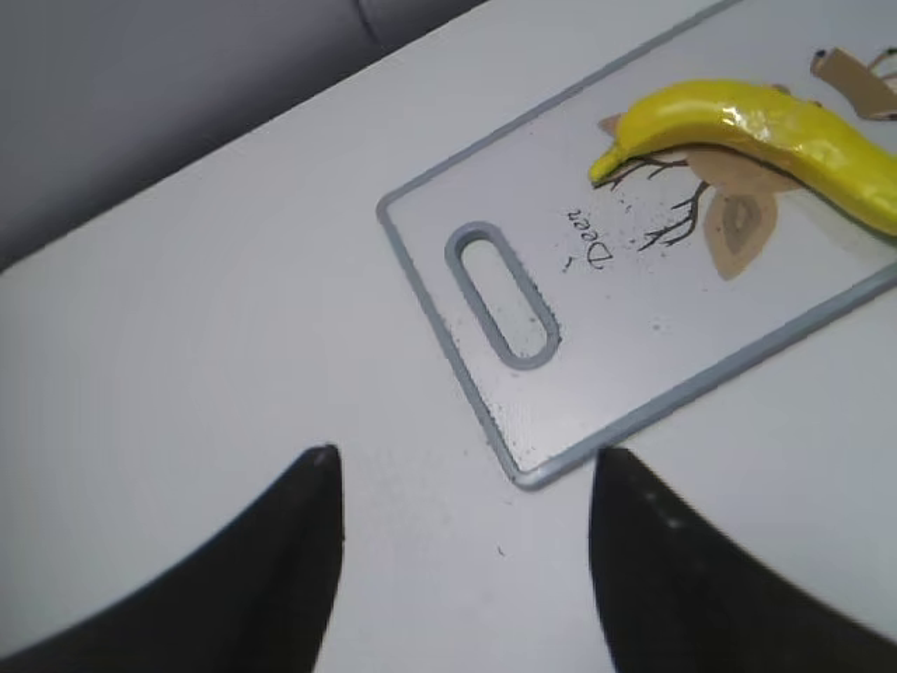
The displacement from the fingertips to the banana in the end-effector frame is 0.18 m to the right, 0.03 m up and 0.29 m forward.
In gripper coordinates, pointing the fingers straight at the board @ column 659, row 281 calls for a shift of 0.11 m to the right and 0.05 m down.
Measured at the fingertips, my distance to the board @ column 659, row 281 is 0.30 m.
